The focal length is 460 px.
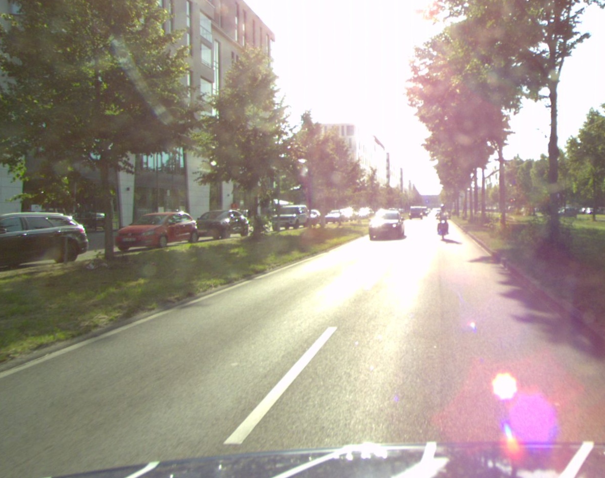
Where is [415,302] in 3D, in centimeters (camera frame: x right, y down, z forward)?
(205, 115, 808)

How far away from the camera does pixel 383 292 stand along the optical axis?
9280mm

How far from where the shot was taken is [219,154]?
20.8 metres

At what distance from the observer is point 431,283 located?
391 inches

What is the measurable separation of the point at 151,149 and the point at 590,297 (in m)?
11.0

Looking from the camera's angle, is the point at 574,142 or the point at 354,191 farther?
the point at 354,191

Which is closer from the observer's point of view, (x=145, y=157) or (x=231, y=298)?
(x=231, y=298)

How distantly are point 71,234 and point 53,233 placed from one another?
497 mm

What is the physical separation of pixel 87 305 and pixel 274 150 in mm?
15371

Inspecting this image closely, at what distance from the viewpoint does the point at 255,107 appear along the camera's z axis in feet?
75.1

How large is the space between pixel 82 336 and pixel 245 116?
16.5 metres

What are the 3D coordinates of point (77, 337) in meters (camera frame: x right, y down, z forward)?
(-2.79, 1.28, 7.36)

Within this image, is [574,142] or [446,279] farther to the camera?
[574,142]

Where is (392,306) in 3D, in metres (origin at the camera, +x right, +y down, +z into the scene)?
(1.57, 1.16, 7.83)

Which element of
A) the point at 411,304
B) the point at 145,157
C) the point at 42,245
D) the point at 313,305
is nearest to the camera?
the point at 411,304

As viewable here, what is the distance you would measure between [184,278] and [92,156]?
3.51m

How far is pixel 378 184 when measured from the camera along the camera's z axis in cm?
5988

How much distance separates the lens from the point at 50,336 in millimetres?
7501

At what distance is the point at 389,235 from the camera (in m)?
24.4

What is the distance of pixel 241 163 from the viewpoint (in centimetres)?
2069

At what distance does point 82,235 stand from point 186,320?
30.6 ft

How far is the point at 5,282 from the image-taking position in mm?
12429

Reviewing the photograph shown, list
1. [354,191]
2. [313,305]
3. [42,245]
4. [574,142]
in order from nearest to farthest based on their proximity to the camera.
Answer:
1. [313,305]
2. [42,245]
3. [574,142]
4. [354,191]
